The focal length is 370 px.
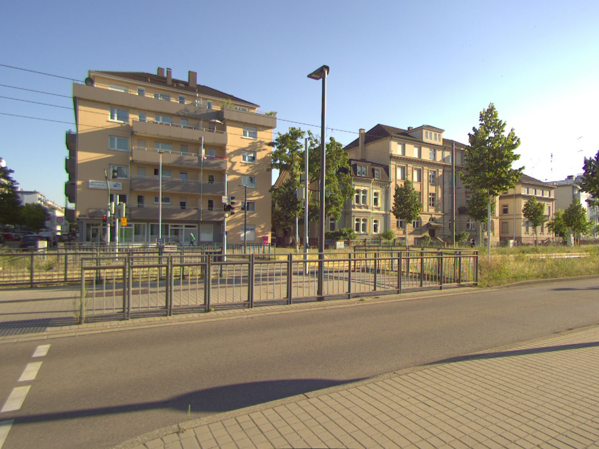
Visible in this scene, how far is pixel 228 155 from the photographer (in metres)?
41.9

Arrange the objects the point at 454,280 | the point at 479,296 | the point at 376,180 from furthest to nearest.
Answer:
the point at 376,180 → the point at 454,280 → the point at 479,296

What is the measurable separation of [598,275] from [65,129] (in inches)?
1939

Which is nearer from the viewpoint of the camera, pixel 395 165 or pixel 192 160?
pixel 192 160

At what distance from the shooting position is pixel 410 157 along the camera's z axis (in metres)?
57.8

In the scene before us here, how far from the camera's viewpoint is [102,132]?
37.3 metres

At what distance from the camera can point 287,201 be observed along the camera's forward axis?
25370 mm

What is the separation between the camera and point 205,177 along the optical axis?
42.0 meters

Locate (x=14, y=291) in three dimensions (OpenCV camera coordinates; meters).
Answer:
(-6.27, 1.41, 8.38)

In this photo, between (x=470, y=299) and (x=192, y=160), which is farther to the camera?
(x=192, y=160)

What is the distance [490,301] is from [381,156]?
169 feet

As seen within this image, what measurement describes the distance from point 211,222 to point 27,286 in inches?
1314

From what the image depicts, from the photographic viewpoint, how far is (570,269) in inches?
484

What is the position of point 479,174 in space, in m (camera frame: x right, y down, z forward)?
(6.51, -1.74, 13.06)

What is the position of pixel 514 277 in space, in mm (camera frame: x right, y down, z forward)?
(6402, 1529, 10710)

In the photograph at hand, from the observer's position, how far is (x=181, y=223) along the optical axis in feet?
134

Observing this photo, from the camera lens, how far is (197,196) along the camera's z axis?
40975 millimetres

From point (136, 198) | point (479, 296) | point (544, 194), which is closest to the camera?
point (479, 296)

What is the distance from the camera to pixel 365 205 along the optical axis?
170ft

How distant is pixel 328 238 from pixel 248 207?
489 inches

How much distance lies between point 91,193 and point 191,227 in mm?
9987

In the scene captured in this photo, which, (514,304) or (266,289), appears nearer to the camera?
(514,304)

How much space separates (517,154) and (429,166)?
50221mm
